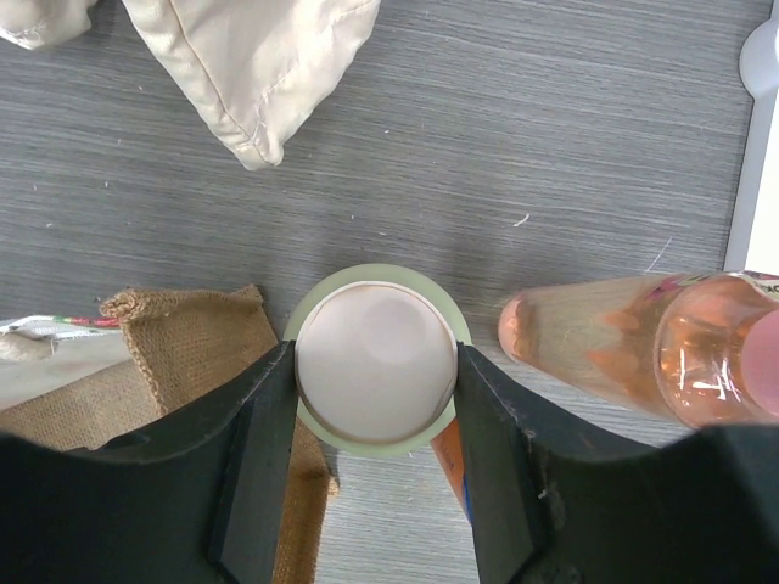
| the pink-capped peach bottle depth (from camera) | 14 centimeters |
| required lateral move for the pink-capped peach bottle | right |
